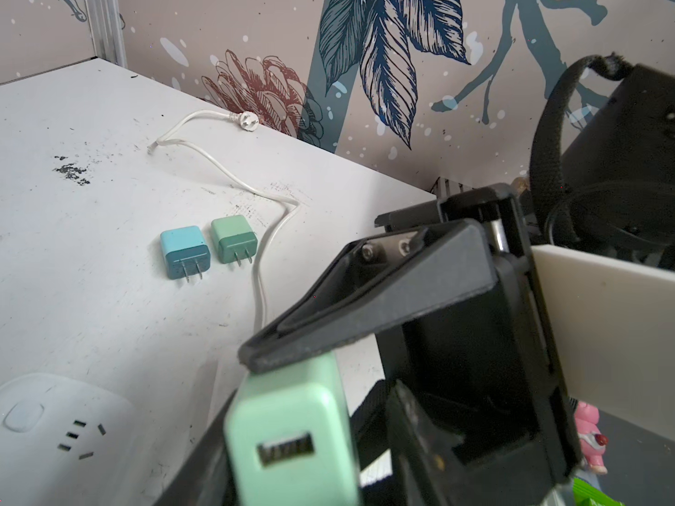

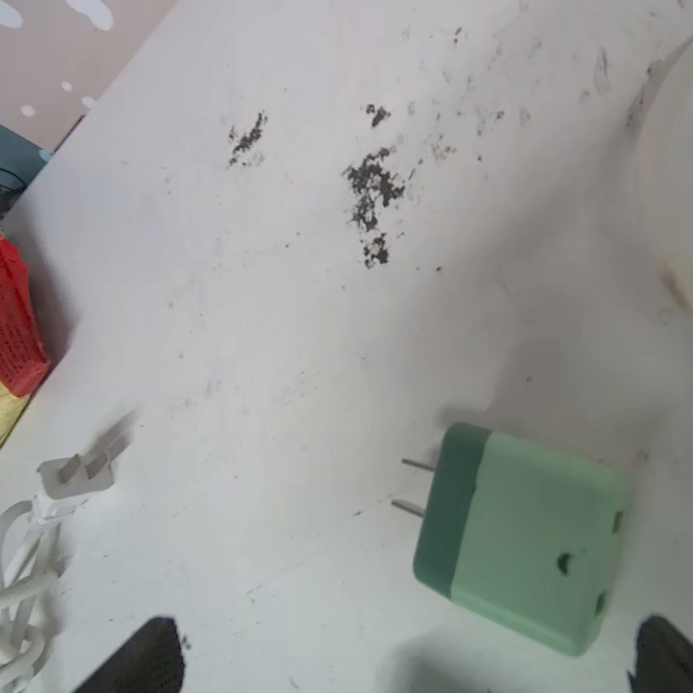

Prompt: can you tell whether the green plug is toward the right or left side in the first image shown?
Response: left

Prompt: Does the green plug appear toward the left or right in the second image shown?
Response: right

